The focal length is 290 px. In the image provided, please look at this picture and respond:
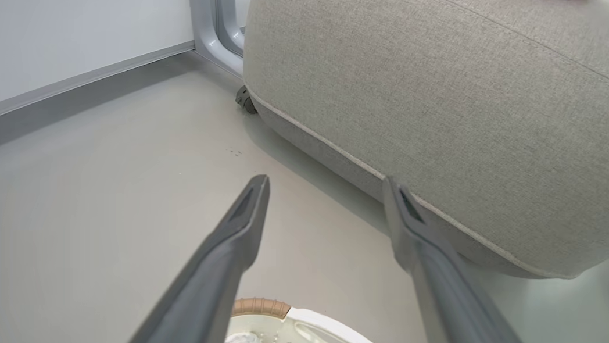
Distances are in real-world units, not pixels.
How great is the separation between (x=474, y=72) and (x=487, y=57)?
17 millimetres

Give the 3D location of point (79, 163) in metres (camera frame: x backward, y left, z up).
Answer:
(-0.446, 0.348, 0.013)

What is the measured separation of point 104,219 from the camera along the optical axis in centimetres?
39.5

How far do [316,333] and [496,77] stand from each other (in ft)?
0.918

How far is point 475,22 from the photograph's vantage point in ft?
0.847

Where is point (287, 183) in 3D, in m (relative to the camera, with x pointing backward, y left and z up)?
(-0.494, 0.027, -0.021)

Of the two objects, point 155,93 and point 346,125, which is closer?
point 346,125

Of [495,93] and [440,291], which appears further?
[495,93]

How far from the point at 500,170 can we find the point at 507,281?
0.859ft

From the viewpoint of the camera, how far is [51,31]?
1.320 ft

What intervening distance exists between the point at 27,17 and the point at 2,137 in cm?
20.4

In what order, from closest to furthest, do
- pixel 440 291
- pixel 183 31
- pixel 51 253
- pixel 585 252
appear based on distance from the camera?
pixel 440 291
pixel 585 252
pixel 51 253
pixel 183 31

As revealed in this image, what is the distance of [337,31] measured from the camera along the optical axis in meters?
0.317

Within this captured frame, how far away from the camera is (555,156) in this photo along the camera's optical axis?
0.254m

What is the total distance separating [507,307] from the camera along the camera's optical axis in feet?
1.333

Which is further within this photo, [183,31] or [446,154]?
[183,31]

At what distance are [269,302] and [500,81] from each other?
28.5 cm

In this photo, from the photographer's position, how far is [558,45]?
9.41 inches

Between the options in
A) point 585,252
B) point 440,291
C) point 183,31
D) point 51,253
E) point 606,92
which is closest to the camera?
point 440,291

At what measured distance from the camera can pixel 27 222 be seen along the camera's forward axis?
14.67 inches

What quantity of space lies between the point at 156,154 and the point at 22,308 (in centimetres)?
25.9

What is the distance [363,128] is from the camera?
357 millimetres

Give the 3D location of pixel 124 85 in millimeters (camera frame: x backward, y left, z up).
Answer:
(-583, 364, 175)
